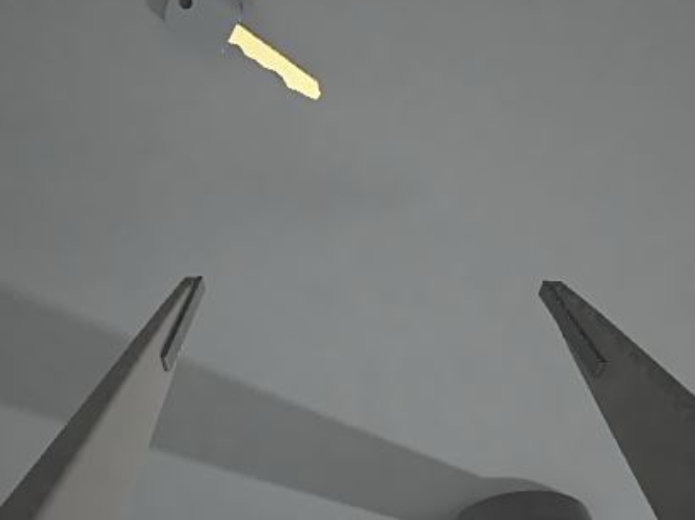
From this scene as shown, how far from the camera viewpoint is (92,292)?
0.557 feet

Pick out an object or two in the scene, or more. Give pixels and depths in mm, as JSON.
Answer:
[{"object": "key", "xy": [224, 27], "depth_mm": 114}]

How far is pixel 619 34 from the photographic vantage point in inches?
4.86

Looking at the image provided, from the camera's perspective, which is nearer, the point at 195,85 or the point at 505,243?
the point at 195,85

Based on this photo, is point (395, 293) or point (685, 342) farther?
point (685, 342)

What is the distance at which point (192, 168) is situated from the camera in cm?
14.1

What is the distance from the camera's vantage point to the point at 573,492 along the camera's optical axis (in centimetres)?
26.6

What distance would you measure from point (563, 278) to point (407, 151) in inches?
3.40

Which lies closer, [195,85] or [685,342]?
[195,85]

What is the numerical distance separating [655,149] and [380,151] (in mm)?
92

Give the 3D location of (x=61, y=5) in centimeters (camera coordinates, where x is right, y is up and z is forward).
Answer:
(-8.2, 7.3, 11.2)

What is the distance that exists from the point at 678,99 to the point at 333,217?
0.116 metres

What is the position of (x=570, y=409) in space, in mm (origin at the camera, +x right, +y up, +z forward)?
(113, -76, 220)

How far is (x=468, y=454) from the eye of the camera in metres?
0.242

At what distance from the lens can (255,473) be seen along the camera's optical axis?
0.816ft

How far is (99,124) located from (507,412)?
224 millimetres

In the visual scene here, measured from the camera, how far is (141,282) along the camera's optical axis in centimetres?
16.7

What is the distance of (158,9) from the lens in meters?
0.114
